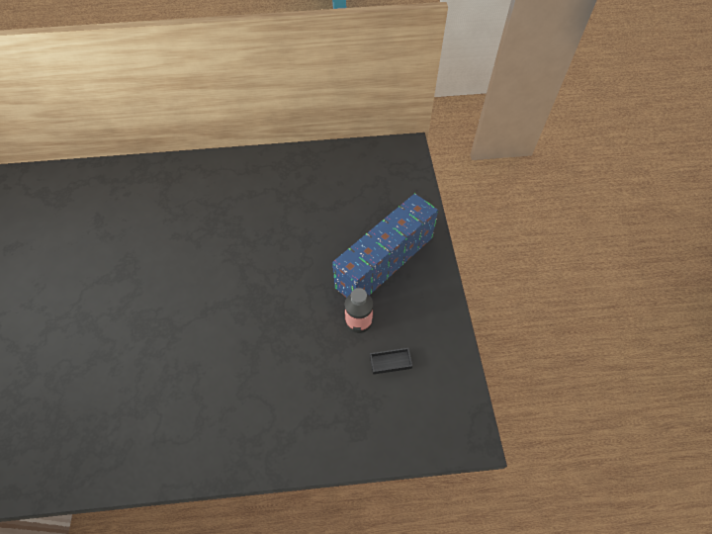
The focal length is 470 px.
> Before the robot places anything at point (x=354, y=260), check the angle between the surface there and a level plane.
0°
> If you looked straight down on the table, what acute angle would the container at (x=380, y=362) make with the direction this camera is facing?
83°
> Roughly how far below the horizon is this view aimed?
58°
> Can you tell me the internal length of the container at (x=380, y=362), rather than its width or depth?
7.2 centimetres
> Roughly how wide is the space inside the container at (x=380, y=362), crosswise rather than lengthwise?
3.3 centimetres
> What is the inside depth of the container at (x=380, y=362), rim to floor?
1.3 centimetres
